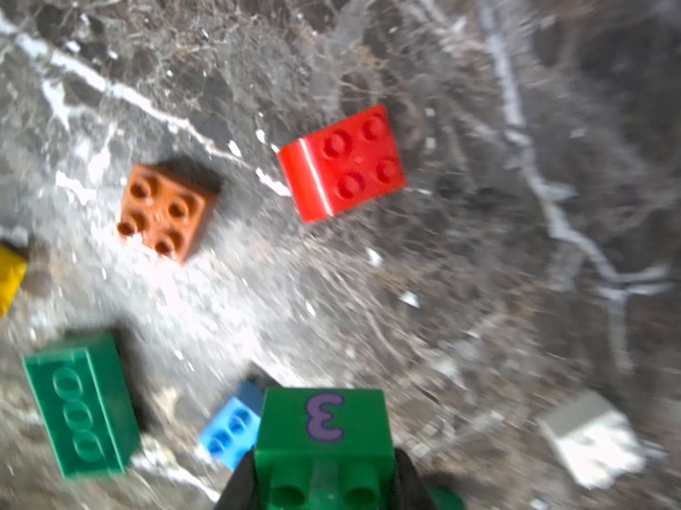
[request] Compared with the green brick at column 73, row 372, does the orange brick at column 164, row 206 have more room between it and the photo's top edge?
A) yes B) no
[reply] B
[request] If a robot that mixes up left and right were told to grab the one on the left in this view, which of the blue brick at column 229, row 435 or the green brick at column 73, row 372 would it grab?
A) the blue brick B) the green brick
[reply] A
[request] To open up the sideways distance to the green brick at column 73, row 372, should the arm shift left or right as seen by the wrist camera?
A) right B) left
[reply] A
